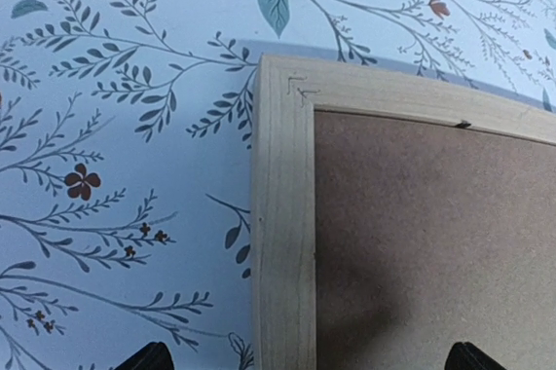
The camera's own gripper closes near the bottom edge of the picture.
What horizontal-and-vertical displacement aligns the gripper with the brown backing board at 481,239?
Answer: The in-plane displacement between the gripper axis and the brown backing board at 481,239 amounts to 8.0 centimeters to the right and 1.0 centimeters up.
Along the gripper's pointing direction, how far is the fingertip plane from the brown backing board at 481,239?
Answer: Along the tool axis, the brown backing board at 481,239 sits beyond the tool tip by 5.6 centimeters.
